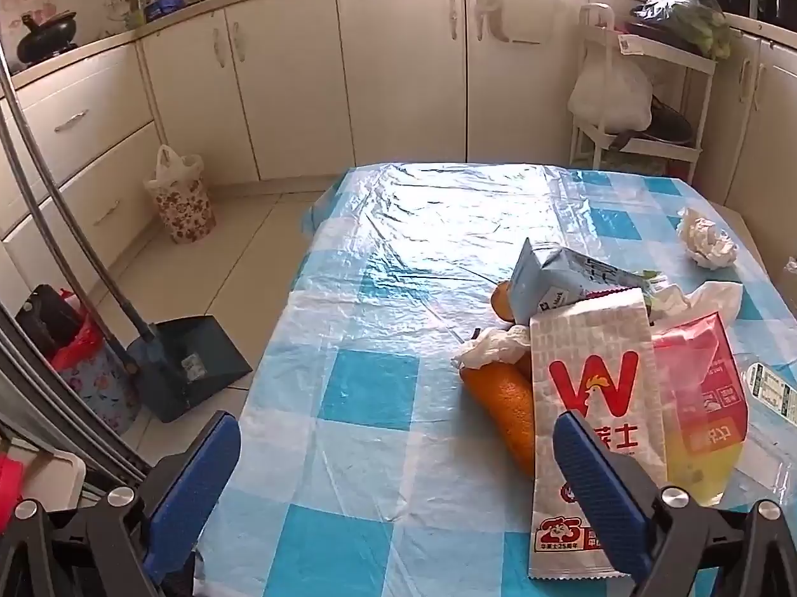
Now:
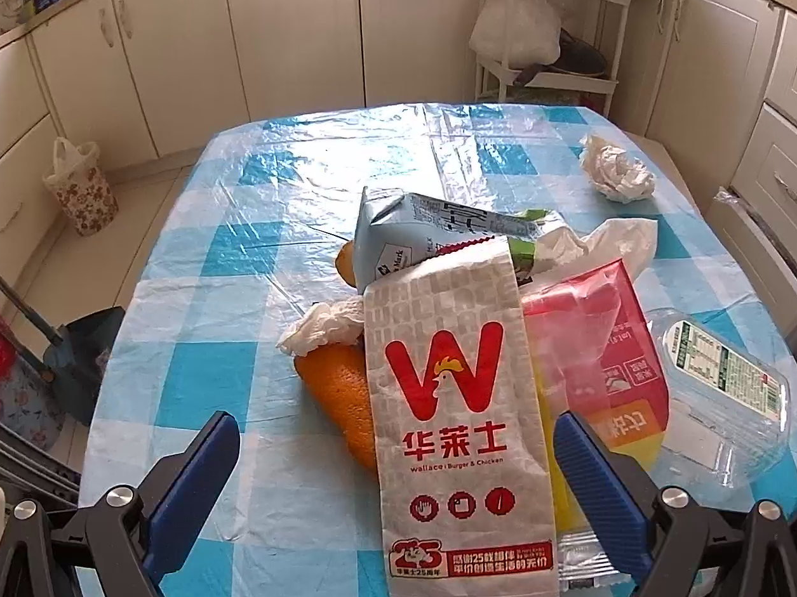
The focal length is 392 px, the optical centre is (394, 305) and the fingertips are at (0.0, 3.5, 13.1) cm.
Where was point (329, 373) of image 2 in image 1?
[497, 384]
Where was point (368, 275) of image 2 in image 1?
[529, 310]
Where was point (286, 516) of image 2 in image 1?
[445, 502]
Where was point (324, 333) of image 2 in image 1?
[497, 351]
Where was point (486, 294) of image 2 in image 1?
[626, 330]
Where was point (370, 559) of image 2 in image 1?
[515, 539]
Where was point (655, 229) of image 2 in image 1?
[740, 291]
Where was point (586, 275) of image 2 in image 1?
[692, 322]
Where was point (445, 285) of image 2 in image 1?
[596, 321]
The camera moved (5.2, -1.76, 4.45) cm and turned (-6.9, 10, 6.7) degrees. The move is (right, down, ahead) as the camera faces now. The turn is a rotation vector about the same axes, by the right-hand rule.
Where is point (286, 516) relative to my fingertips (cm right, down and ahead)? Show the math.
In image 1: (445, 502)
Lens distortion: too large to triangulate
Depth by eye ≈ 15.3 cm
Right of the camera ≈ -4.9 cm
Down from the camera ≈ 9.5 cm
Offset = (right, down, depth) − fingertips = (-4.9, 9.5, 15.3) − (0.0, 3.5, 13.1) = (-4.9, 6.0, 2.2) cm
If I closed now, would that point be between the fingertips? no
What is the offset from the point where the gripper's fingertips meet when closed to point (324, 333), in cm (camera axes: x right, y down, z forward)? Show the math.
In image 1: (497, 351)
Lens distortion: small
With the camera's turn undone = (497, 351) rotated by (6.9, -10, -6.7) degrees = (428, 295)
Shift in x = 428 − 324 = 104 px
Pixels from centre = 428 − 394 = 34 px
Depth = (focal length × move right − pixels from centre × move ahead) ÷ shift = (392 × 5.2 − 34 × 4.45) ÷ 104 = (2038.4 − 151.3) ÷ 104 = 1887.1 ÷ 104 = 18.1 cm
Right of the camera = (x − centre x) × depth ÷ focal length = (324 − 394) × 18.1 ÷ 392 = -3.2 cm
Down from the camera = (y − centre y) × depth ÷ focal length = (333 − 305) × 18.1 ÷ 392 = 1.3 cm
Offset = (right, down, depth) − fingertips = (-3.2, 1.3, 18.1) − (0.0, 3.5, 13.1) = (-3.2, -2.2, 5.0) cm
If I closed now, would that point be between the fingertips? no
